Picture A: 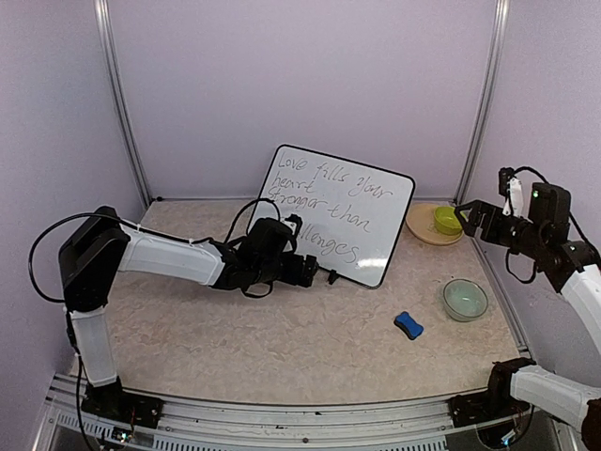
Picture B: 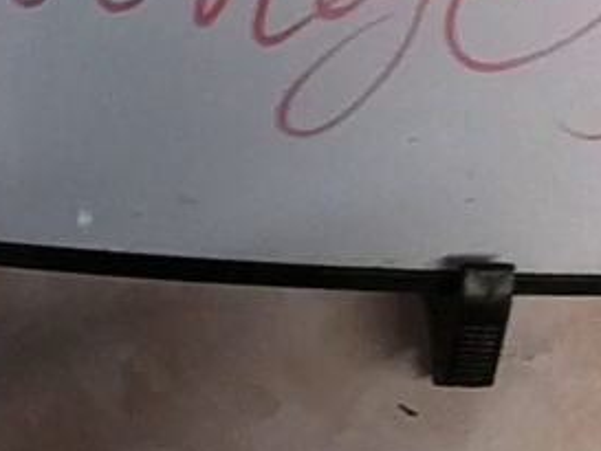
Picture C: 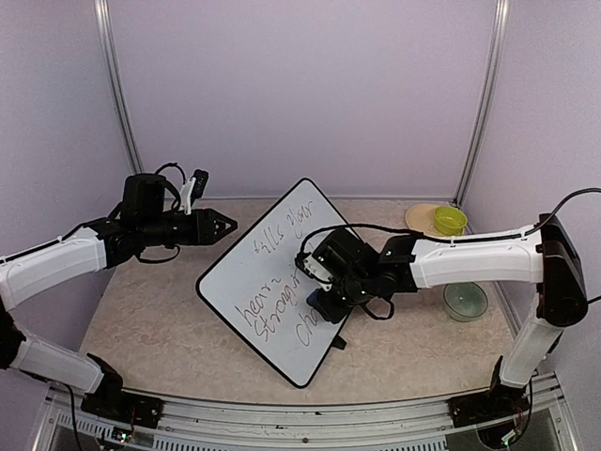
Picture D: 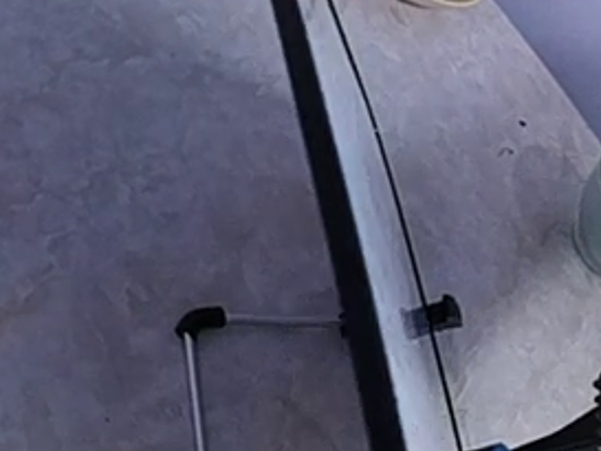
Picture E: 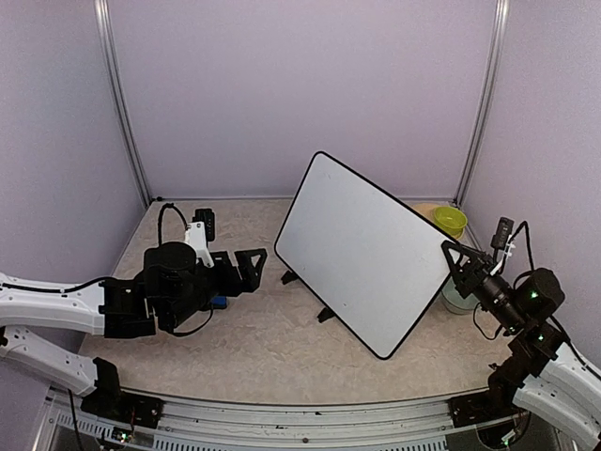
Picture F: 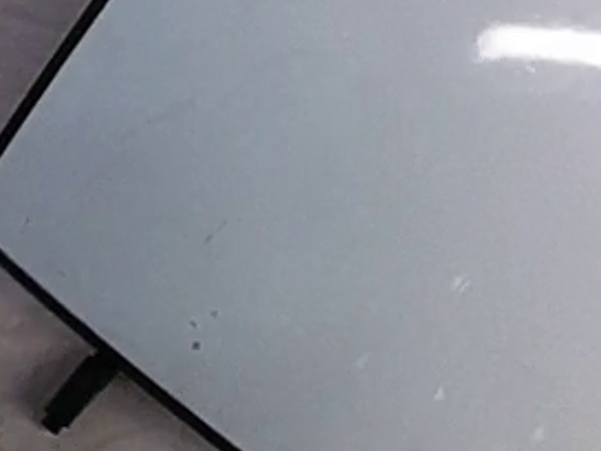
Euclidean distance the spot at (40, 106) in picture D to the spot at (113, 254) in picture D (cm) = 8.9
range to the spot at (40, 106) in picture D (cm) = 38.9
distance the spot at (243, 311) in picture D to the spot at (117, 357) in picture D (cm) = 7.8
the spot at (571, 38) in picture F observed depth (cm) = 29.1
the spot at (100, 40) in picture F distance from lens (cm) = 30.8
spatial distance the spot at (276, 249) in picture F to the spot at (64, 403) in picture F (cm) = 11.9
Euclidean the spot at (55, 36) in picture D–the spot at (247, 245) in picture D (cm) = 16.1
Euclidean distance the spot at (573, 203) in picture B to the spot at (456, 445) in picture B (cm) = 6.9
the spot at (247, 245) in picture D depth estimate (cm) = 42.7
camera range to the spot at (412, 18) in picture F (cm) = 29.5
